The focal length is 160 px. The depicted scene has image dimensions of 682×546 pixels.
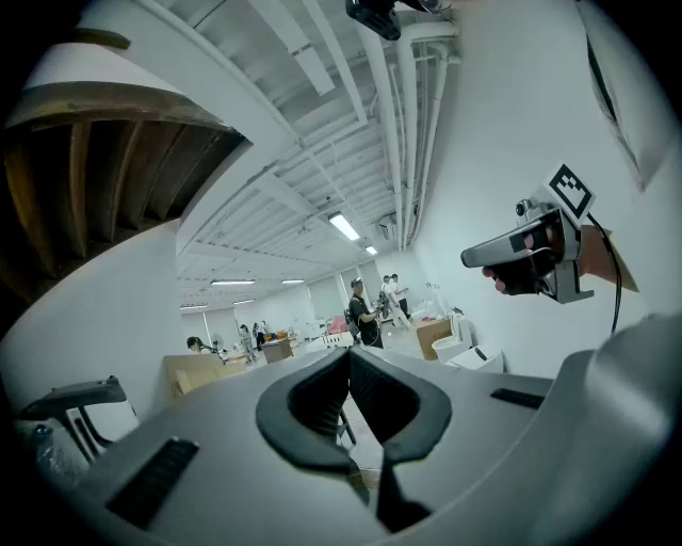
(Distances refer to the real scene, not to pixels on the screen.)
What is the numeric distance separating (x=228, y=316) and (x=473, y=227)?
262.48 inches

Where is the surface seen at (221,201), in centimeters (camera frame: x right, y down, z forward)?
(-110.1, -61.7, 118.5)

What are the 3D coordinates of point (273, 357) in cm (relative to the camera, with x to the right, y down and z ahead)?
(-206.6, 265.8, 420.8)

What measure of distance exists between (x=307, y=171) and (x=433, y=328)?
9.564 ft

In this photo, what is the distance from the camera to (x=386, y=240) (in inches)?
163.73

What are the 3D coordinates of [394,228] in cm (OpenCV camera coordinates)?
(120.3, -92.8, 353.5)

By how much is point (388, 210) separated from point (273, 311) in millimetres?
4827

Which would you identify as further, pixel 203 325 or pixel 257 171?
pixel 203 325

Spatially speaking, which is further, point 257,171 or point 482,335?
point 482,335

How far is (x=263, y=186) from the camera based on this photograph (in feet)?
4.26

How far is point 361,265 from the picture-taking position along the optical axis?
15.934 feet

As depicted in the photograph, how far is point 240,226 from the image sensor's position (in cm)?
205.9

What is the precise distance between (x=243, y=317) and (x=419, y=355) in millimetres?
5509

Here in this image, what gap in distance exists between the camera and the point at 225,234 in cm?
207.8

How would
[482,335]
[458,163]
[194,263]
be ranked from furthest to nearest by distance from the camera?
[194,263] → [482,335] → [458,163]

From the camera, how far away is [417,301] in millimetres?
4305

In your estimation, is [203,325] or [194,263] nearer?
[194,263]

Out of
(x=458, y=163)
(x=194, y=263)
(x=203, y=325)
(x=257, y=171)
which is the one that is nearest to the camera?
(x=257, y=171)

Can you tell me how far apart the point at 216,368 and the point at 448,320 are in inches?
118.32

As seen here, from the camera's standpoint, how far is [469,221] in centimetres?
141.6

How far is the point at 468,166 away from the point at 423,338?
2529 millimetres

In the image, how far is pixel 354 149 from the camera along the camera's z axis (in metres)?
1.42

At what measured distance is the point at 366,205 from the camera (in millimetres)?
2600
